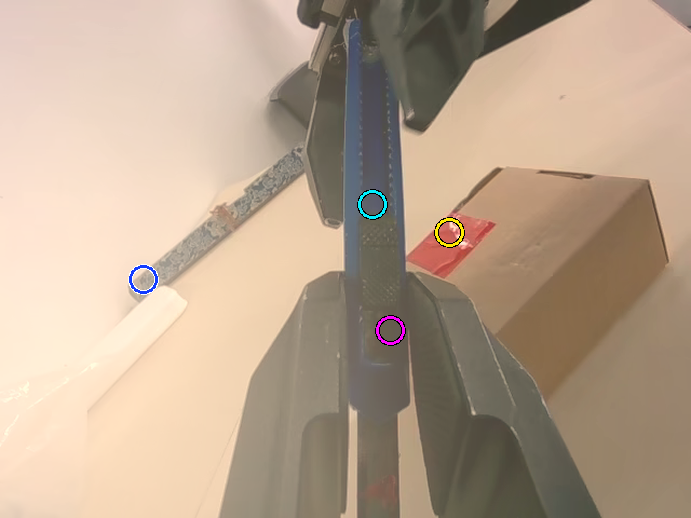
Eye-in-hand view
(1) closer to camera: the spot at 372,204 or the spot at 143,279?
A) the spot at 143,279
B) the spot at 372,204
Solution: B)
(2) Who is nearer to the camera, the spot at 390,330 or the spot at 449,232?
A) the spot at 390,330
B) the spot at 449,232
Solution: A)
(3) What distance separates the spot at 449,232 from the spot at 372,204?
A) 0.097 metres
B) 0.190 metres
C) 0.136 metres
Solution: C)
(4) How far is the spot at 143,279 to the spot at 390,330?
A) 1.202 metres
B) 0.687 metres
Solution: B)
